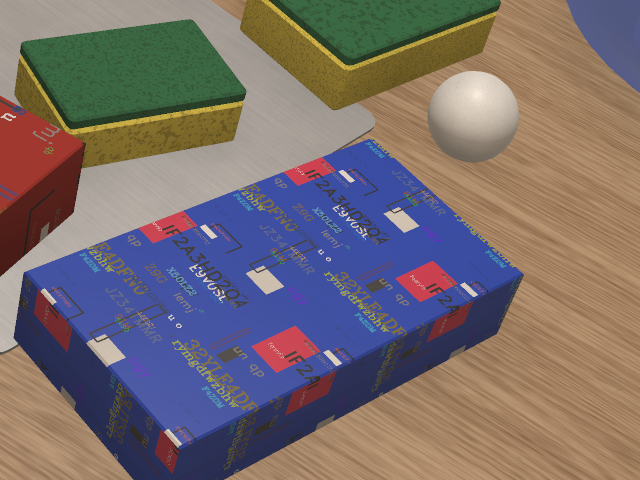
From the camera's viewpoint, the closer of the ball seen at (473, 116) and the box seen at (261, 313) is the box.
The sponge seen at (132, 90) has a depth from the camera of 65.2 centimeters.
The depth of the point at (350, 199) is 62.4 centimeters.
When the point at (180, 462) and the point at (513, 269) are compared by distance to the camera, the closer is the point at (180, 462).
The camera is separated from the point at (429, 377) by 61.5 centimeters.
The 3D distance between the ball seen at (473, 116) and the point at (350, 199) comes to 10.0 centimeters.
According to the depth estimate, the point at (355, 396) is 58.1 centimeters from the camera.
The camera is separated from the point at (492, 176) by 72.2 centimeters.
